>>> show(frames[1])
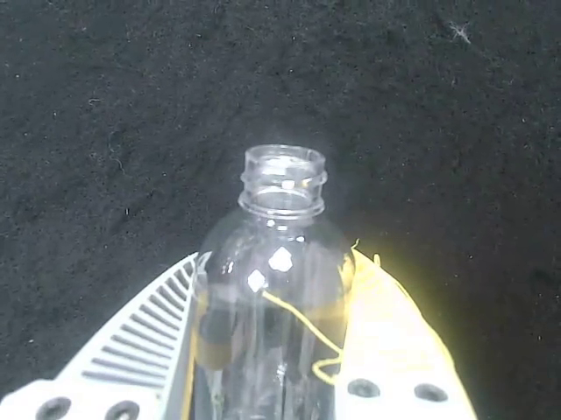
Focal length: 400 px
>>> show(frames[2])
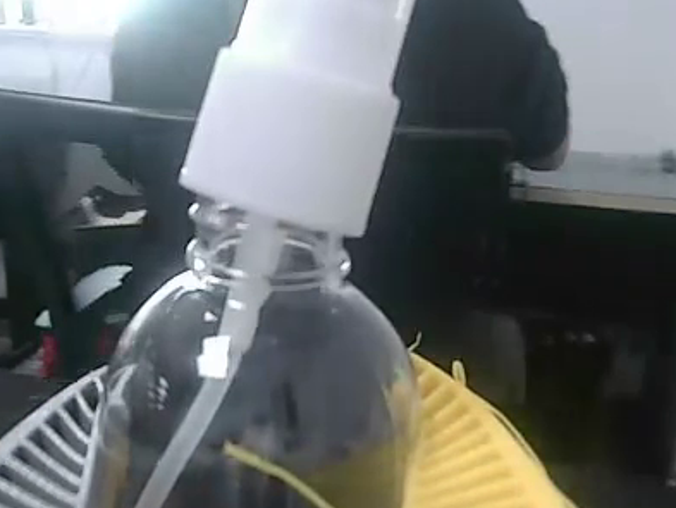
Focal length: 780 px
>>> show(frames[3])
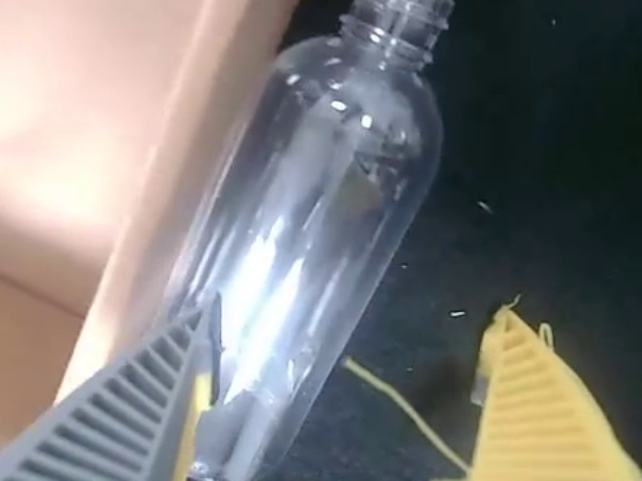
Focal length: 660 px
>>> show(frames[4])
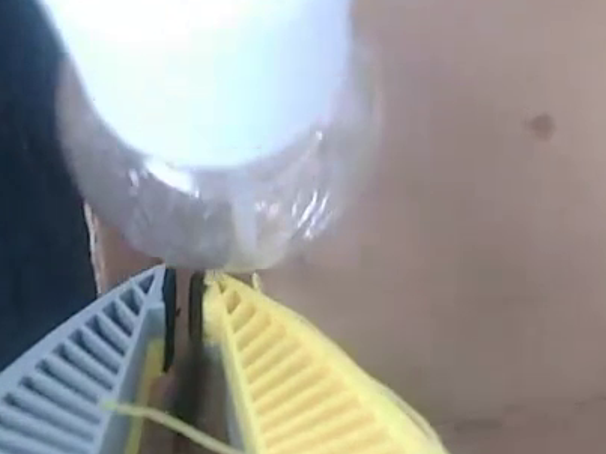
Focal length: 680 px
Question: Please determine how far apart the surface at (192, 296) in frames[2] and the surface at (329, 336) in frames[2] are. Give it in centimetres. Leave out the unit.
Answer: 1.8

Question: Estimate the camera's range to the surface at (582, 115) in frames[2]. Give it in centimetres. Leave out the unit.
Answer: 188.1

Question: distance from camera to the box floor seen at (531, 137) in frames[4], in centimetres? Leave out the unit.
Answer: 17.6

